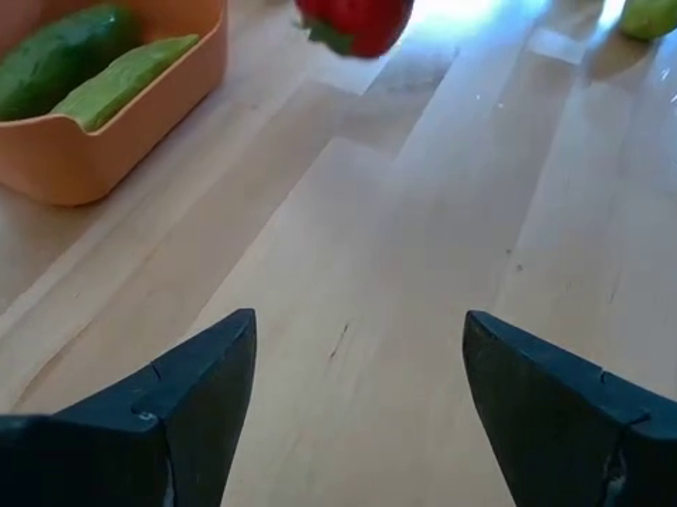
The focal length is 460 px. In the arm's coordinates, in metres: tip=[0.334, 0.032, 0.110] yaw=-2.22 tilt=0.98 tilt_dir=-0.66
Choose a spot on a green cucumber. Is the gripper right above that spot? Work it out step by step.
Green cucumber: pixel (65, 54)
Going straight down, the gripper lands at: (334, 456)
Error right in the image ≈ -0.184 m
Error up in the image ≈ 0.249 m
Image right, in the arm's axes = (cos(yaw), sin(yaw)) = (cos(-2.22), sin(-2.22)) = (-0.605, -0.797)
Image up, in the arm's axes = (-sin(yaw), cos(yaw)) = (0.797, -0.605)
Move = error right * image right + error up * image up = -0.184 * (-0.605, -0.797) + 0.249 * (0.797, -0.605) = (0.310, -0.004) m
Target = tip + move = (0.334, 0.032) + (0.310, -0.004) = (0.644, 0.028) m
Length of the move = sqrt(0.310^2 + (-0.004)^2) = 0.310 m
Lined up (within 0.02 m)? 0.310 >= 0.02, so no
